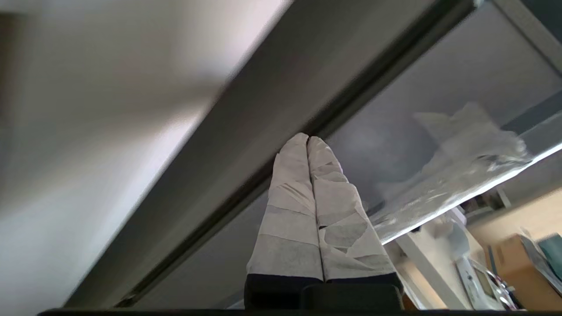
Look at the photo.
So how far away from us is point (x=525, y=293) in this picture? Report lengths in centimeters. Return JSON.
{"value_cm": 82.2}
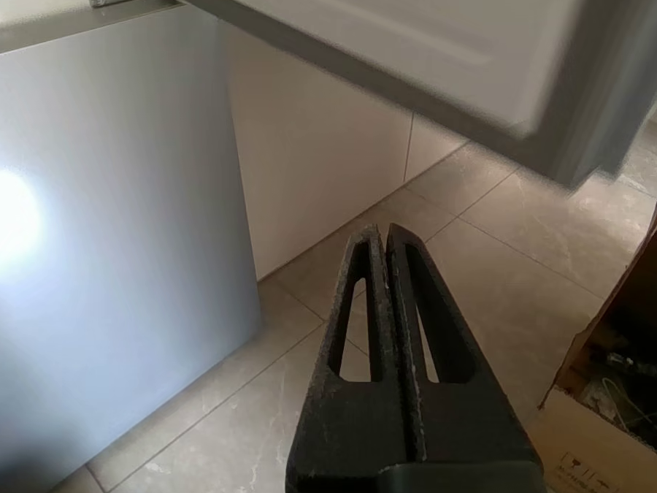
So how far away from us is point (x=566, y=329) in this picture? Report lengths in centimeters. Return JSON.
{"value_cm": 116.0}
